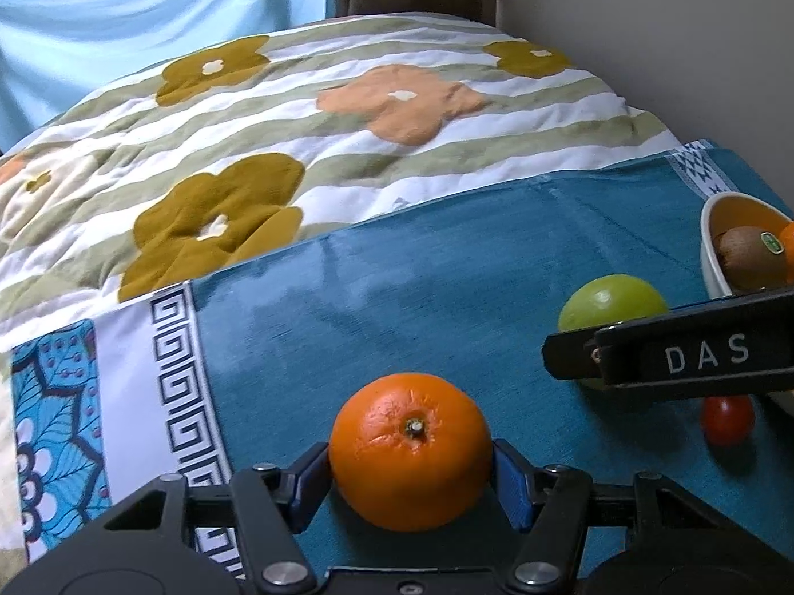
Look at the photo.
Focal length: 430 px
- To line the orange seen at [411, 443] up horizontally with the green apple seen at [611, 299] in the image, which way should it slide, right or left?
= right
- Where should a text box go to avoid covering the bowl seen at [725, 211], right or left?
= left
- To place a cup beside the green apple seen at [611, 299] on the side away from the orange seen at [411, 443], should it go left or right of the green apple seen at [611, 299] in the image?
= right
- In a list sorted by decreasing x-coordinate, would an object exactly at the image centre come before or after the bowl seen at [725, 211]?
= after
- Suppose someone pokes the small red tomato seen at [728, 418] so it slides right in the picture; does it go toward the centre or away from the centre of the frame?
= away from the centre
